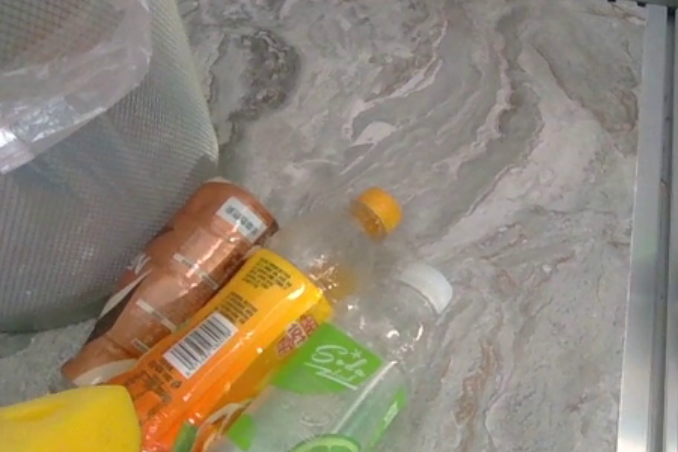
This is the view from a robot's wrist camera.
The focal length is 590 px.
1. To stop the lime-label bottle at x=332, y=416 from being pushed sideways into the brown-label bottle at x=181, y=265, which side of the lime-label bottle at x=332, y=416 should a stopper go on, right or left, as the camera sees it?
left
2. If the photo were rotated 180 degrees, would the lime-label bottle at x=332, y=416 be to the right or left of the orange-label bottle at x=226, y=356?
left
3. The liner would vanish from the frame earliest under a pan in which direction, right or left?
right
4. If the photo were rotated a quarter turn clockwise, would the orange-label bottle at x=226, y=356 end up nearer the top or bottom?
top
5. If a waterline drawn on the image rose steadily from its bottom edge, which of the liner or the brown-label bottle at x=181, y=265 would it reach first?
the brown-label bottle
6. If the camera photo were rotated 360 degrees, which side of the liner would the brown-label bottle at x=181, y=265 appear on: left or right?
right
